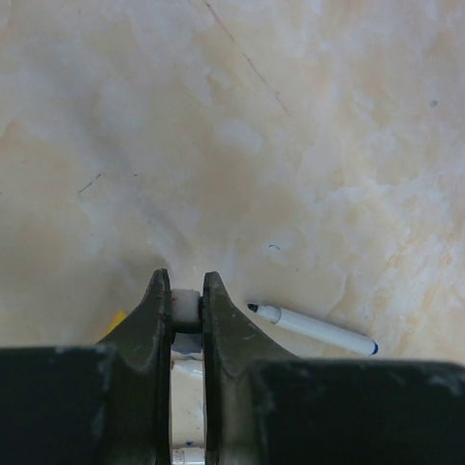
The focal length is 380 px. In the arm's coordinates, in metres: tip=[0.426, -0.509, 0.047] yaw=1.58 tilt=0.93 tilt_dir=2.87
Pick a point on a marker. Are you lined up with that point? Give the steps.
Marker: pixel (310, 326)
Where the gripper would land if lowered straight down: (173, 275)
Gap right in the picture ~ 0.074 m
Gap up in the picture ~ -0.029 m
Picture right, in the arm's axes = (cos(yaw), sin(yaw)) = (cos(1.58), sin(1.58)) = (-0.009, 1.000)
Picture up, in the arm's axes = (-sin(yaw), cos(yaw)) = (-1.000, -0.009)
Move = gap right * picture right + gap up * picture up = 0.074 * (-0.009, 1.000) + (-0.029) * (-1.000, -0.009) = (0.028, 0.074) m
Target = tip + move = (0.426, -0.509) + (0.028, 0.074) = (0.454, -0.435) m
Distance to move = sqrt(0.028**2 + 0.074**2) = 0.079 m
Lined up (within 0.02 m)? 0.079 >= 0.02, so no
